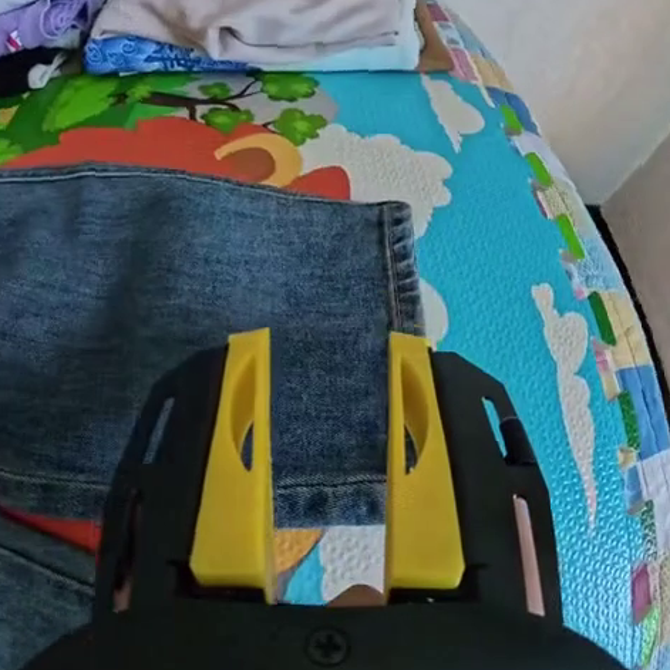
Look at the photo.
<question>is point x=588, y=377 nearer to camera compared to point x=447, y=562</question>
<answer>no</answer>
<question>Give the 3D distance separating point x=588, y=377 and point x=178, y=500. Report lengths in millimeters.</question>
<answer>around 284 millimetres</answer>
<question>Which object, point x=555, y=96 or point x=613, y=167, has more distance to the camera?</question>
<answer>point x=613, y=167</answer>
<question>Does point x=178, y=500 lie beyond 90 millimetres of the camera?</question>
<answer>no</answer>
